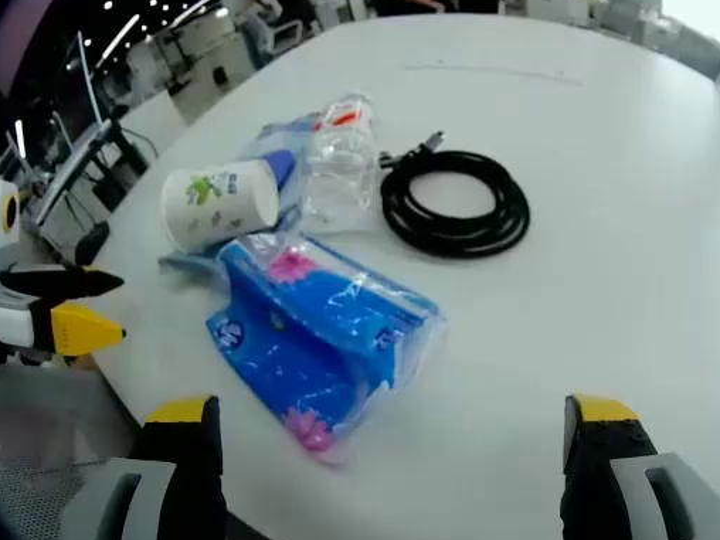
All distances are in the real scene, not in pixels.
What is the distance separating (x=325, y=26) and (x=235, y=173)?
3.489m

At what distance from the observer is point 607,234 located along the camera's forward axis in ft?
0.526

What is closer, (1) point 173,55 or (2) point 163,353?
(2) point 163,353

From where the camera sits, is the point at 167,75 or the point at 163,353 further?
the point at 167,75

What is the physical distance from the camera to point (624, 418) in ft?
0.199

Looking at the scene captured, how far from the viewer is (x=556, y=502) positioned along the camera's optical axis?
0.091 metres

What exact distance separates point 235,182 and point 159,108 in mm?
2006

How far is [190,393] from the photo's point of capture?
181mm

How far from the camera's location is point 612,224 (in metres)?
0.162

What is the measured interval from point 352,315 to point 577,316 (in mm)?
133

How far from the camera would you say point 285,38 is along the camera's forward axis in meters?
2.208

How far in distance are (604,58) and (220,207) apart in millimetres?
716

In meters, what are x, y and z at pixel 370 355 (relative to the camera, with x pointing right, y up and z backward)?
(0.004, -0.038, -0.131)

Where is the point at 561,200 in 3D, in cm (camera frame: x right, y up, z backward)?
(15.2, 5.3, -18.6)

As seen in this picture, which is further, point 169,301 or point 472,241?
point 169,301

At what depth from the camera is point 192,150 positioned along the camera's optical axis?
0.430 meters

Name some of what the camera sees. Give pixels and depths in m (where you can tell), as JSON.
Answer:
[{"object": "tissue pack", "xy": [326, 332], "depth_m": 0.145}, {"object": "cable", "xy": [457, 201]}]

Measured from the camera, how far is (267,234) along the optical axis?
225 mm
